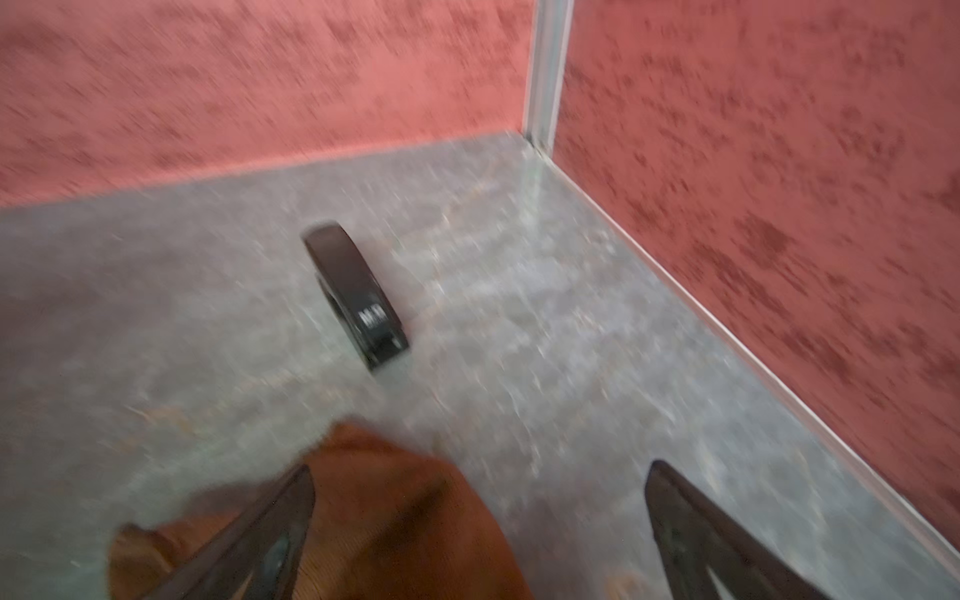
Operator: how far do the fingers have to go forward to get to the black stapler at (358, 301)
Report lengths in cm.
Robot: 12.4cm
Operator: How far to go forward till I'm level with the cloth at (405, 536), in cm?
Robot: 2.8cm
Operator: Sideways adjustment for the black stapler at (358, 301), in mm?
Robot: 74mm left
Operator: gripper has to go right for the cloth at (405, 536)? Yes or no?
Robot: No
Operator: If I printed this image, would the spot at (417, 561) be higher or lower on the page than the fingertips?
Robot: Lower
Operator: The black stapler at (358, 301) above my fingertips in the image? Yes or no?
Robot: Yes
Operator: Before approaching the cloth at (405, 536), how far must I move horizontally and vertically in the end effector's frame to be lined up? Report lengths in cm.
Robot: 3.2cm left, 7.3cm down
